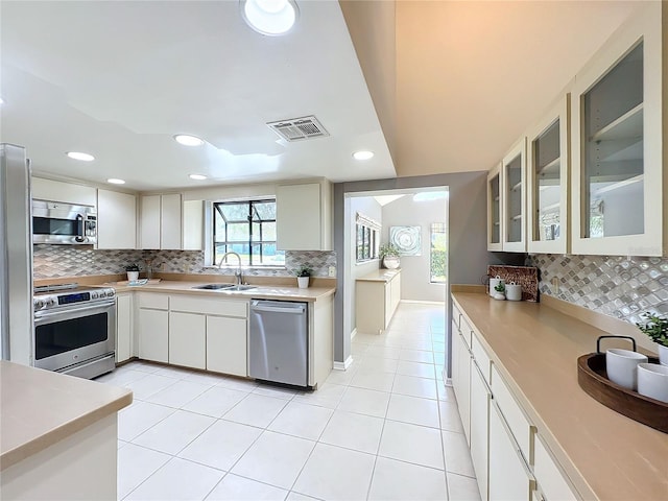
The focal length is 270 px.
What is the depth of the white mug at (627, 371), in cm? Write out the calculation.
Edge pixels: (605, 361), (648, 361)
Real size ≈ 13.3 cm
Apparent size = 648 - 605 = 43 px
Distance from the camera = focal length * real size / apparent size = 270 * 13.3 / 43 = 83.5 cm
